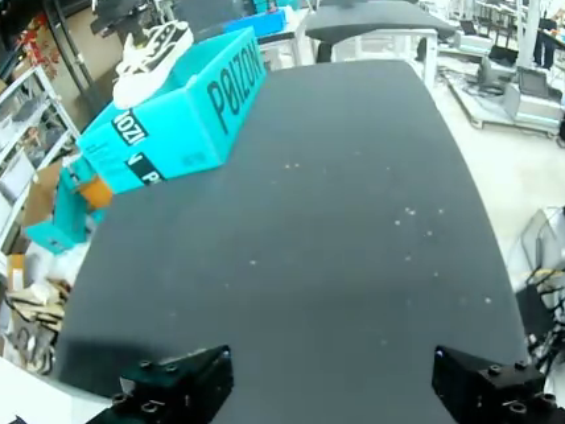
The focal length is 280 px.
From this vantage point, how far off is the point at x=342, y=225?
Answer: about 0.325 metres
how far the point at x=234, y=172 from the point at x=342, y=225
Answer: about 0.211 metres
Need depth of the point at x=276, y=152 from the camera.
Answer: about 0.454 metres
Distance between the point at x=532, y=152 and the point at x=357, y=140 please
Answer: about 1.702 metres
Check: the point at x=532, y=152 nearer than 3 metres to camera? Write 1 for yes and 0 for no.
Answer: 1
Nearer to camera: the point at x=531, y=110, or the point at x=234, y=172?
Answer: the point at x=234, y=172
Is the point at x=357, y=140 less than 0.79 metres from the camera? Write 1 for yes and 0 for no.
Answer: 1
